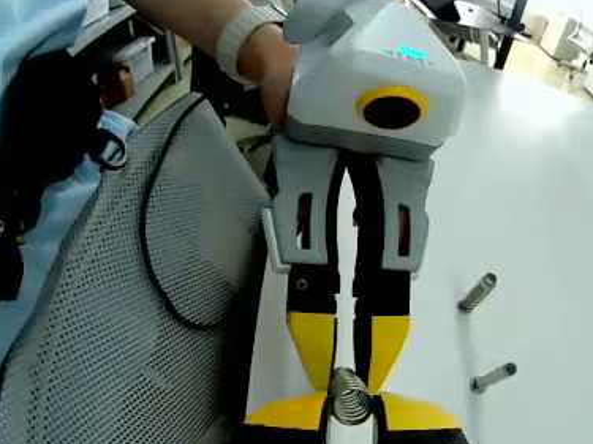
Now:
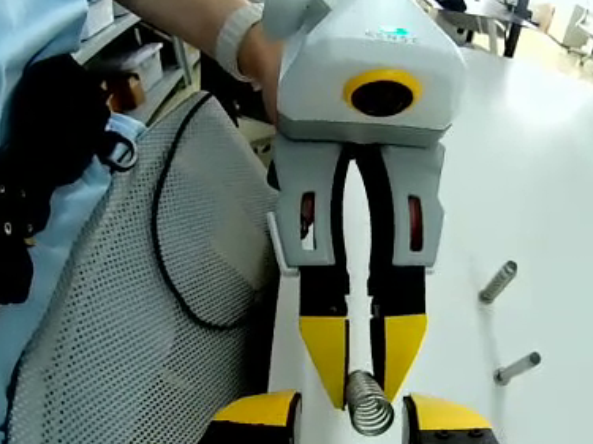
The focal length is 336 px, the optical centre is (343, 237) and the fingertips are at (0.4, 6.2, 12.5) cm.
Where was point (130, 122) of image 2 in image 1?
[121, 120]
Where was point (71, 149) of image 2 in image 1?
[64, 146]
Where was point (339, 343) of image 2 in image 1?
[327, 339]
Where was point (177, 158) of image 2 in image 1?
[168, 158]
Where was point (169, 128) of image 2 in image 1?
[161, 128]
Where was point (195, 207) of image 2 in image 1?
[182, 208]
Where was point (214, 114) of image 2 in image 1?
[206, 115]
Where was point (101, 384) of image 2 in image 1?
[86, 381]
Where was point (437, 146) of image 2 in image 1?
[428, 160]
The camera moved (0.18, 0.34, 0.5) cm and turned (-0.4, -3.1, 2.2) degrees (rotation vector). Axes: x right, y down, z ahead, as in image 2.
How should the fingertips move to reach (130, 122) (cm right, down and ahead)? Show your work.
In image 1: (121, 120)
Lens distortion: too large to triangulate
Depth by eye: about 21.1 cm
Right of the camera: about -16.5 cm
Down from the camera: about -9.0 cm
From the fingertips = (right, down, depth) - fingertips = (-16.5, -9.0, 21.1) - (0.4, 6.2, 12.5) = (-16.9, -15.2, 8.6) cm
Would the fingertips close on that exact spot? no
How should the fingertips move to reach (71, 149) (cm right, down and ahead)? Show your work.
In image 1: (64, 146)
Lens distortion: too large to triangulate
Depth by eye: about 14.5 cm
Right of the camera: about -16.0 cm
Down from the camera: about -5.2 cm
From the fingertips = (right, down, depth) - fingertips = (-16.0, -5.2, 14.5) - (0.4, 6.2, 12.5) = (-16.4, -11.4, 2.0) cm
Would the fingertips close on that exact spot? no
